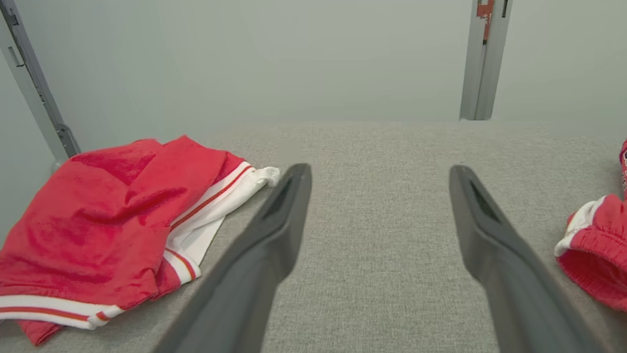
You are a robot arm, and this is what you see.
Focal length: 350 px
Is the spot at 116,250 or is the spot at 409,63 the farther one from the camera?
the spot at 409,63
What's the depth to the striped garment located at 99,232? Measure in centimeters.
approximately 28.5 cm
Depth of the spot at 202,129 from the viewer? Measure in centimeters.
approximately 87.6 cm
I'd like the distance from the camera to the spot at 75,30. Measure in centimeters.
approximately 79.1 cm
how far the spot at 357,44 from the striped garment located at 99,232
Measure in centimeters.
approximately 58.8 cm
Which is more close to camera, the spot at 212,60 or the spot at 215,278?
the spot at 215,278
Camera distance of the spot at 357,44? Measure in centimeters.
approximately 70.9 cm
